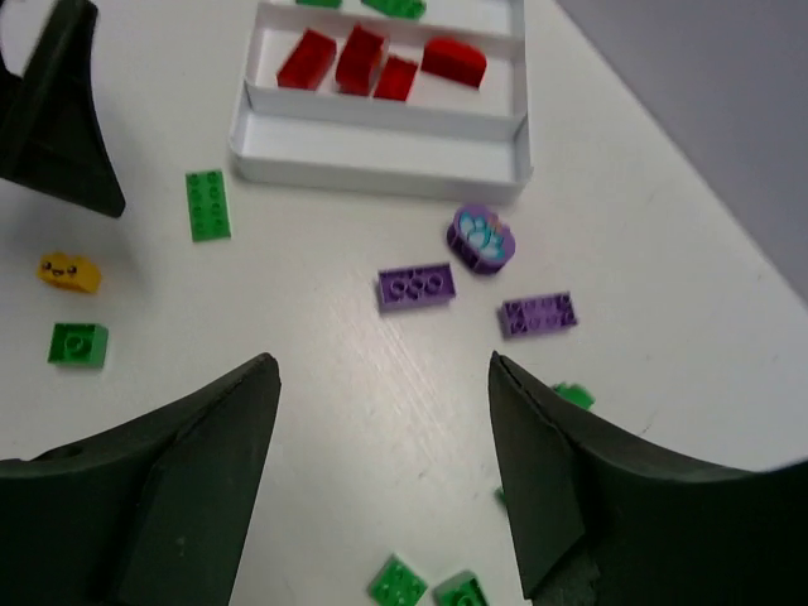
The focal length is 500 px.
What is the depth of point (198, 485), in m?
0.093
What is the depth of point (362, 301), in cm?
43.5
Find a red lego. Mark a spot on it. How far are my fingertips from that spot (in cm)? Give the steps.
Where the fingertips would meet: pixel (383, 365), depth ≈ 14.9 cm
Red lego: pixel (304, 70), depth ≈ 46.1 cm
Ahead = object depth - fingertip depth = 46.1 - 14.9 = 31.2 cm
Right of the fingertips ≈ -8.7 cm
Down from the fingertips ≈ -24.2 cm
Distance = √(ahead² + right² + down²) = √(31.2² + (-8.7)² + (-24.2)²) = 40.4 cm
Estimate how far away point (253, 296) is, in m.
0.425
